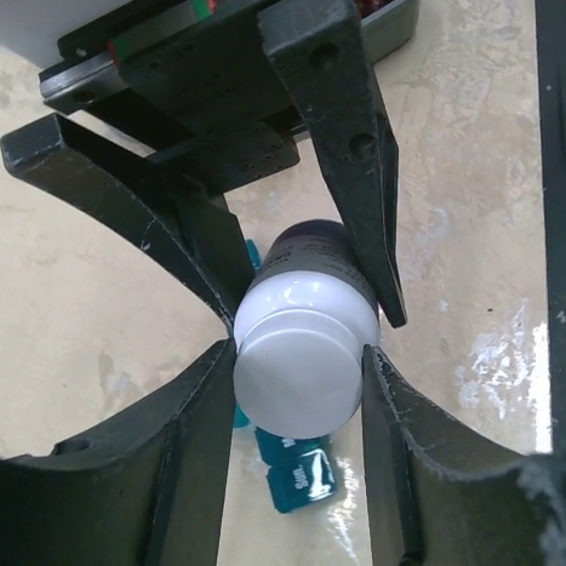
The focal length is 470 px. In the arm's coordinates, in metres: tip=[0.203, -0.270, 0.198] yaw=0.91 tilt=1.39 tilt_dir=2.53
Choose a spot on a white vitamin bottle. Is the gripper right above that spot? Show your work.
White vitamin bottle: at (308, 316)
Where the gripper would land: (387, 461)
Error right in the image ≈ 0.006 m (measured in the arm's xy plane; from this camera angle, the point appears left of the landing spot)
Error up in the image ≈ 0.006 m
Image right, in the arm's axes = (cos(yaw), sin(yaw)) = (cos(0.91), sin(0.91)) = (0.614, 0.790)
Image up, in the arm's axes = (-sin(yaw), cos(yaw)) = (-0.790, 0.614)
Move = error right × image right + error up × image up = 0.006 × (0.614, 0.790) + 0.006 × (-0.790, 0.614) = (-0.001, 0.008) m
New position = tip + move = (0.203, -0.270) + (-0.001, 0.008) = (0.202, -0.262) m
Length of the move = √((-0.001)² + 0.008²) = 0.008 m
Lined up (within 0.02 m)? 0.008 < 0.02, so yes
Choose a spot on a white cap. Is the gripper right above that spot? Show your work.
White cap: at (297, 369)
Where the gripper would land: (387, 461)
Error right in the image ≈ 0.003 m
Error up in the image ≈ -0.008 m (measured in the arm's xy plane; from this camera angle, the point appears above the landing spot)
Image right, in the arm's axes = (cos(yaw), sin(yaw)) = (cos(0.91), sin(0.91)) = (0.614, 0.790)
Image up, in the arm's axes = (-sin(yaw), cos(yaw)) = (-0.790, 0.614)
Move = error right × image right + error up × image up = 0.003 × (0.614, 0.790) + (-0.008) × (-0.790, 0.614) = (0.008, -0.003) m
New position = tip + move = (0.203, -0.270) + (0.008, -0.003) = (0.211, -0.273) m
Length of the move = √(0.008² + (-0.003)²) = 0.009 m
Lined up (within 0.02 m)? 0.009 < 0.02, so yes
